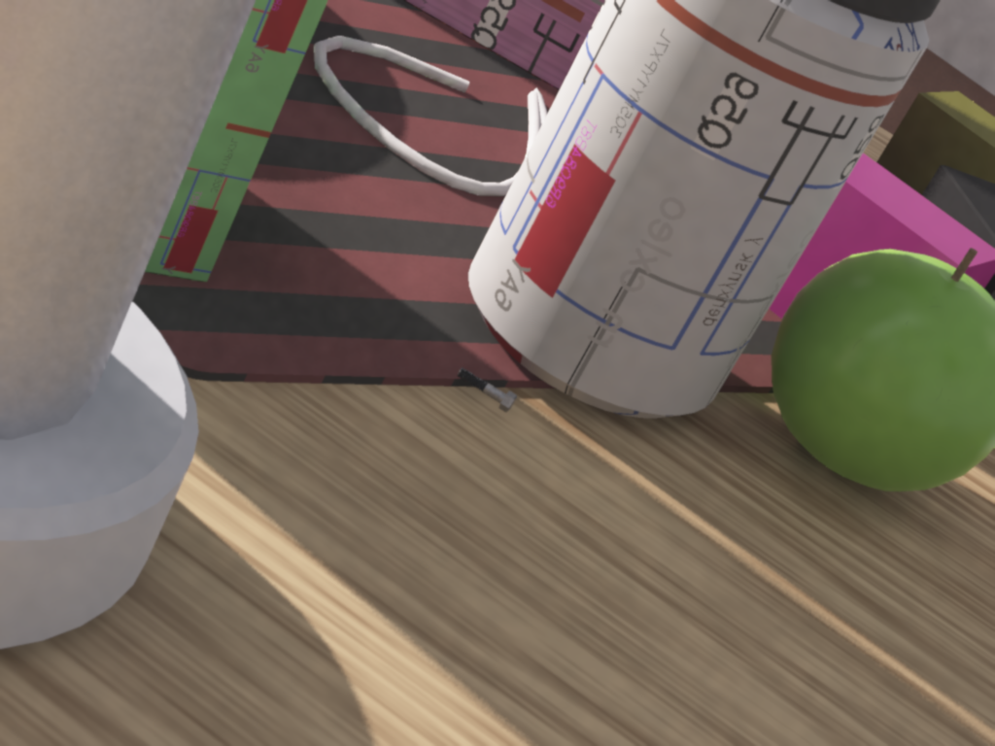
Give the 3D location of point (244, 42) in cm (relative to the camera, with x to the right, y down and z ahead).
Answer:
(-6.0, -7.8, 45.1)

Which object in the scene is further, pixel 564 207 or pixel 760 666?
pixel 564 207

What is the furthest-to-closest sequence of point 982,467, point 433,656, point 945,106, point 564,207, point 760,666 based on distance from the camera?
point 945,106 > point 982,467 > point 564,207 > point 760,666 > point 433,656

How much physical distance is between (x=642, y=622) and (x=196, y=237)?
14.6 centimetres

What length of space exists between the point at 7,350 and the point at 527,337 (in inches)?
8.09

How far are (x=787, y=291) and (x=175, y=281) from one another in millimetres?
229

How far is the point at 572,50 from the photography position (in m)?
0.710

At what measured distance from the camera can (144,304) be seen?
0.471 metres

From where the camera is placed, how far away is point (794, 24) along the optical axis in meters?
0.466

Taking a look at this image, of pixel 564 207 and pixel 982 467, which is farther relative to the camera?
pixel 982 467

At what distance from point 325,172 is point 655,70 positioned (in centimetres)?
13.1

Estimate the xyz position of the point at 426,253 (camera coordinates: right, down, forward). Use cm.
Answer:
(-2.1, -3.5, 56.0)

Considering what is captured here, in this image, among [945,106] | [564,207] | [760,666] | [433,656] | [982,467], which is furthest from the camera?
[945,106]

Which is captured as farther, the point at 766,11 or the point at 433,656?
the point at 766,11

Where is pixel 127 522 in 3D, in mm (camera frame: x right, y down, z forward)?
(-68, 27, 354)

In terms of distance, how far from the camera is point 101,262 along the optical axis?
13.26 inches

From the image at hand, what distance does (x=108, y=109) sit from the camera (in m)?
0.315

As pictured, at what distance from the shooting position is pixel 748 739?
43.7 centimetres

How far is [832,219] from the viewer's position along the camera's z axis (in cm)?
61.7

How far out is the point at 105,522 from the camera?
0.349 metres

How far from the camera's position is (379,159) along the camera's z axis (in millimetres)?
599

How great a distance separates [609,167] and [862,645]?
0.139m

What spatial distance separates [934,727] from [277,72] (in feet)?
0.746
